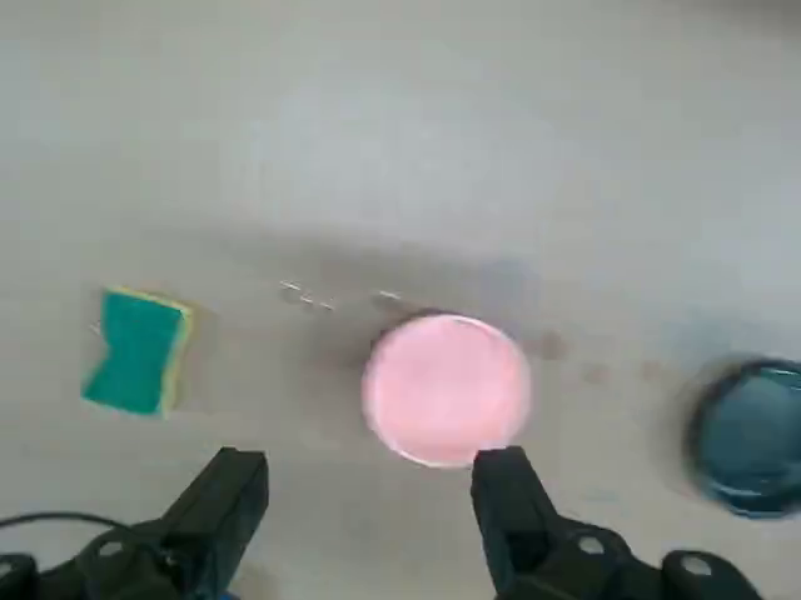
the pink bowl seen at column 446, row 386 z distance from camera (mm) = 444
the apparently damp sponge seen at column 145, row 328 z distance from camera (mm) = 430
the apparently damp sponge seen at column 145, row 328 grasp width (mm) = 62
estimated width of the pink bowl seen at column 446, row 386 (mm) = 153
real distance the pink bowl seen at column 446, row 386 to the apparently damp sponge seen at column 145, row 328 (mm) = 275
